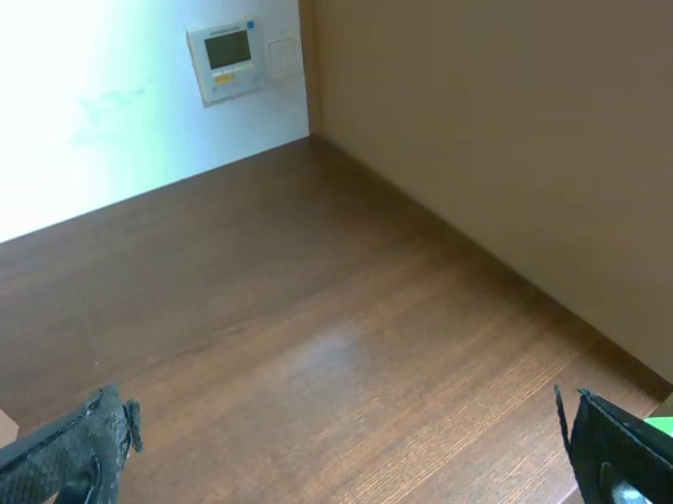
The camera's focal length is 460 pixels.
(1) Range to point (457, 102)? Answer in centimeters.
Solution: 64.0 cm
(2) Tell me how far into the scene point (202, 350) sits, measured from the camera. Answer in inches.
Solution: 23.3 in
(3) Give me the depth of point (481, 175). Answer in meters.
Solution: 0.658 m
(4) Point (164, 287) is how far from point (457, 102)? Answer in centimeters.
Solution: 50.5 cm
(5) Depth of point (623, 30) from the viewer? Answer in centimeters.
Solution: 42.2 cm
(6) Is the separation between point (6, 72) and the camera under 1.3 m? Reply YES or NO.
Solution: YES
